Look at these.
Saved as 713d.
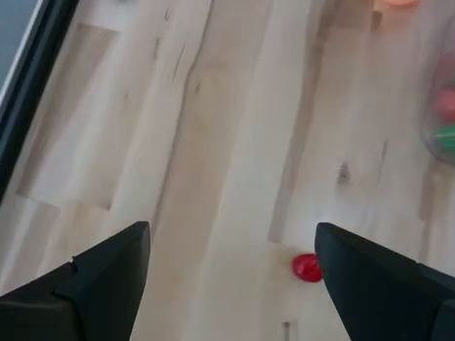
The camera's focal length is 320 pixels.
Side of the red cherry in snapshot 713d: right.
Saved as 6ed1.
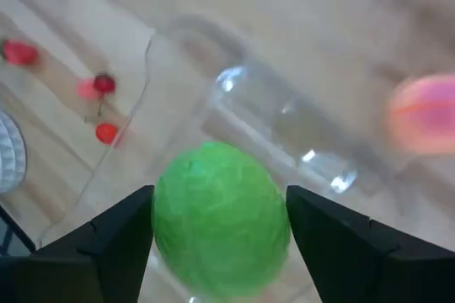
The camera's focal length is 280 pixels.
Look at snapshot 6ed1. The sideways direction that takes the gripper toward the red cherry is left.
